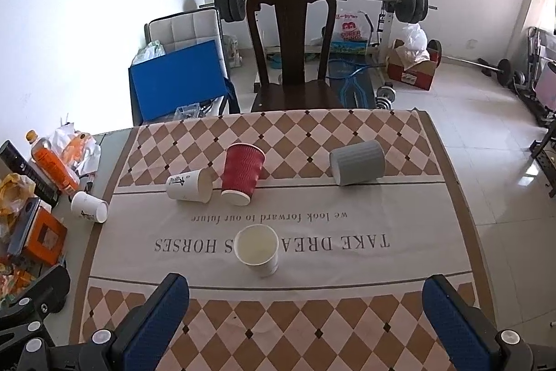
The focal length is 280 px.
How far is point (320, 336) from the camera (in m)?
0.444
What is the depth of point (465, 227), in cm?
55.5
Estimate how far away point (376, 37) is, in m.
2.080
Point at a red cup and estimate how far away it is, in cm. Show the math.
Location: (244, 160)
Edges: (230, 202), (249, 144)
Size in the image = √((249 - 230)² + (202 - 144)²) = 61 px
True size ≈ 12.8 cm
Depth = focal length · true size / size in the image = 280 · 12.8 / 61 = 58.8 cm
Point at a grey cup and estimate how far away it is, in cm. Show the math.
Location: (361, 162)
Edges: (354, 144), (362, 182)
Size in the image = √((362 - 354)² + (182 - 144)²) = 39 px
True size ≈ 8.2 cm
Depth = focal length · true size / size in the image = 280 · 8.2 / 39 = 58.9 cm
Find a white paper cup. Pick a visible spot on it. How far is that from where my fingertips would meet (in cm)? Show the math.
Where the fingertips would meet: pixel (307, 272), depth ≈ 12.9 cm
White paper cup: pixel (257, 243), depth ≈ 46.9 cm
Forward = object depth - fingertip depth = 46.9 - 12.9 = 34.0 cm
Right of the fingertips ≈ -8.2 cm
Down from the fingertips ≈ 4.5 cm
Straight-line distance = √(forward² + right² + down²) = √(34.0² + (-8.2)² + 4.5²) = 35.3 cm
